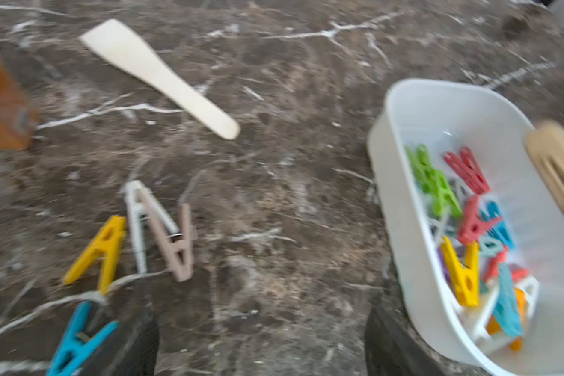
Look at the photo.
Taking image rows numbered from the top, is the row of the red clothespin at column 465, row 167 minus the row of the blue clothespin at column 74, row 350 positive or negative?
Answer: negative
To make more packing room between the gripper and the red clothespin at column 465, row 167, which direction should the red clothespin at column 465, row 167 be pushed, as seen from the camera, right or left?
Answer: right
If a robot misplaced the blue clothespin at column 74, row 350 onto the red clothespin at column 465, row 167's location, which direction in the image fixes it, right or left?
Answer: left
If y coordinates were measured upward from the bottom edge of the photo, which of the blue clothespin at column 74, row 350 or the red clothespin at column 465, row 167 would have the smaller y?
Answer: the blue clothespin
